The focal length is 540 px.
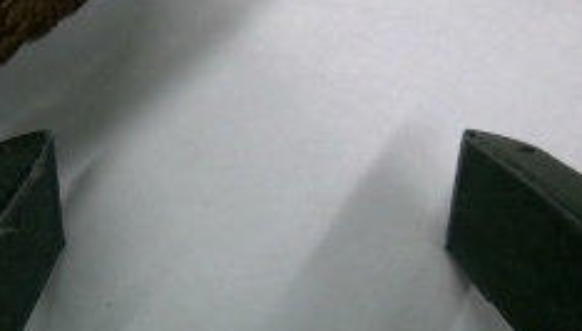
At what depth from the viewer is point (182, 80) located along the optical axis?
4.56 inches

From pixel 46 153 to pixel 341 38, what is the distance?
7.4cm

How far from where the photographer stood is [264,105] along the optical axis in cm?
11.6

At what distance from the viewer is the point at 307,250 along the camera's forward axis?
104mm

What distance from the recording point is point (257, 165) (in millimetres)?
110

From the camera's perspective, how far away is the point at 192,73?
117mm

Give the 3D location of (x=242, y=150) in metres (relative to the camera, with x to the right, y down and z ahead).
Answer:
(-0.010, -0.003, 0.111)

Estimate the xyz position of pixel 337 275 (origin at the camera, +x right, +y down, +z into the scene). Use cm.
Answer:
(0.8, 2.0, 10.3)

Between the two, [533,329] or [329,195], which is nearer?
[533,329]

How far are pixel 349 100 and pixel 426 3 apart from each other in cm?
3.6

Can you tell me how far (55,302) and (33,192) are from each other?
2.7 centimetres

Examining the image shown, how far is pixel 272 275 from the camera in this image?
0.101 metres

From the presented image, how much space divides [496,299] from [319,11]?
7.4 cm

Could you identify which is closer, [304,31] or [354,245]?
[354,245]

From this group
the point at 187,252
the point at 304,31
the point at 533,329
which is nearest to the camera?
the point at 533,329

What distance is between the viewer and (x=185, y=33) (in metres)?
0.121

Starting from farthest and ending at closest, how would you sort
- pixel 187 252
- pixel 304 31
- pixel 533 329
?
pixel 304 31, pixel 187 252, pixel 533 329

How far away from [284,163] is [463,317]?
4.2 centimetres

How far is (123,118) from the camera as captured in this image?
0.110 m

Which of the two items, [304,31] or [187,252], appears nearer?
[187,252]

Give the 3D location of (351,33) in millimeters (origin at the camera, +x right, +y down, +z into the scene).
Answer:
(14, -31, 128)

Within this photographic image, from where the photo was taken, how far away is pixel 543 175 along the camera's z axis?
79 mm
